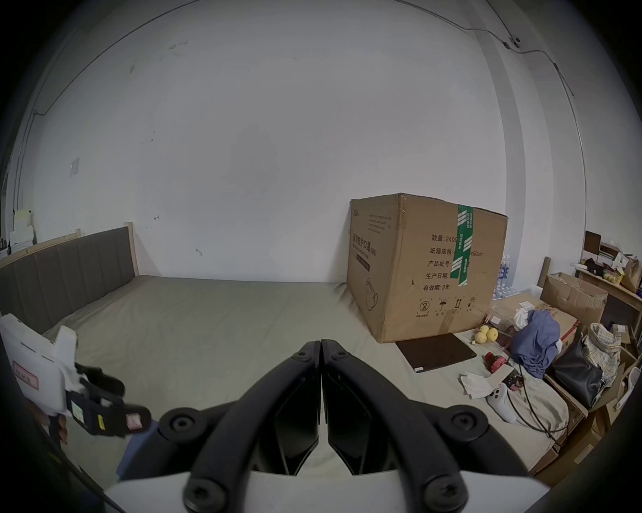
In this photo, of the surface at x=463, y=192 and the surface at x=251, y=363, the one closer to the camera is the surface at x=251, y=363.
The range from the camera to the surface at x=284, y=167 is 102.3 cm.
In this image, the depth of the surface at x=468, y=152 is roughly 104.9 cm.
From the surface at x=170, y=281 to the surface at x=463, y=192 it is 205.1 cm.
